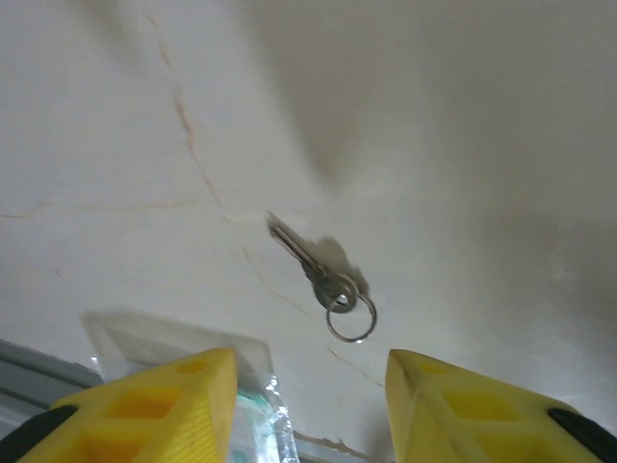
**Question:** Tell me how far it is between the key at pixel <309, 267> and the spot at <336, 160>. (in inches) Leave out the unit.
**Answer:** 1.3

**Question:** From the camera's point of view, which is nearer: the key at pixel <309, 267> or the spot at <499, 178>?
**Answer:** spot at <499, 178>

**Question:** If I'm looking through this camera, how far away is the spot at <327, 33>? (in inches) Leave out the unit.
**Answer:** 3.5

**Question:** Would the spot at <322, 429> be more than 2.5 in from the camera in this shot?
**Answer:** yes

